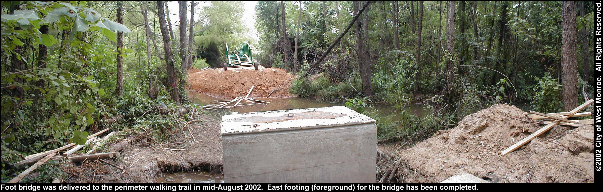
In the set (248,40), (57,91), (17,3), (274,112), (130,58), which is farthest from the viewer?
(248,40)

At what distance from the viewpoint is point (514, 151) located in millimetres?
3848

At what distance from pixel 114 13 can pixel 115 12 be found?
19 centimetres

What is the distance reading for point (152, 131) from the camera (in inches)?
228

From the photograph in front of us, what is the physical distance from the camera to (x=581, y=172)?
3.02 meters

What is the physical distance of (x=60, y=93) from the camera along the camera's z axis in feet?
9.52

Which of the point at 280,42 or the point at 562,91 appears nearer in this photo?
the point at 562,91

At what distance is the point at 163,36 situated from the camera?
26.3 ft

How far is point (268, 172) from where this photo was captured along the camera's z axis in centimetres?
309

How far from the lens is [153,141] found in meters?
5.61

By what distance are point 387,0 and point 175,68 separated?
8553mm

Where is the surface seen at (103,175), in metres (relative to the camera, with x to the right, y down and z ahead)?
(-2.58, 1.03, 4.11)

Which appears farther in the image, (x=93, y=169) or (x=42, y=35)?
(x=93, y=169)

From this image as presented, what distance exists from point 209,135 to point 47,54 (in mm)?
3100

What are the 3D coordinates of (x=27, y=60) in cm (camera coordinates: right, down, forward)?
(-362, -47, 417)

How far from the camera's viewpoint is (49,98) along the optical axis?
288 centimetres

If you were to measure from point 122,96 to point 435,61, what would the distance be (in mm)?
9149

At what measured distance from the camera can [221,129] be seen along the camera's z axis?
10.1 ft

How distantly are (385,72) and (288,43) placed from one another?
9759 mm

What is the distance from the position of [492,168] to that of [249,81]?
41.3 ft

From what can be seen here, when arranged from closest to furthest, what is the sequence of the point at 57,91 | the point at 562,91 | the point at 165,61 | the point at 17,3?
the point at 17,3, the point at 57,91, the point at 562,91, the point at 165,61

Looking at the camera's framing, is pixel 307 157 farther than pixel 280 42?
No

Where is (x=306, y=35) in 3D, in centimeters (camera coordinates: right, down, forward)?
(28, -377, 1973)
